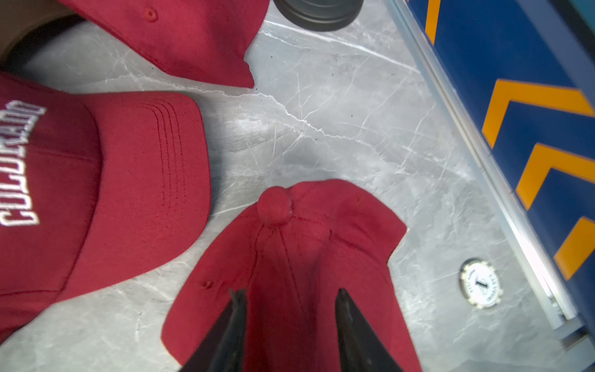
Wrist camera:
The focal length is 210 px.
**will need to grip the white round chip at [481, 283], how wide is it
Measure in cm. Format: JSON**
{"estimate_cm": 3.8}

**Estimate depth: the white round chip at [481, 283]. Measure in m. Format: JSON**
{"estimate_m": 0.194}

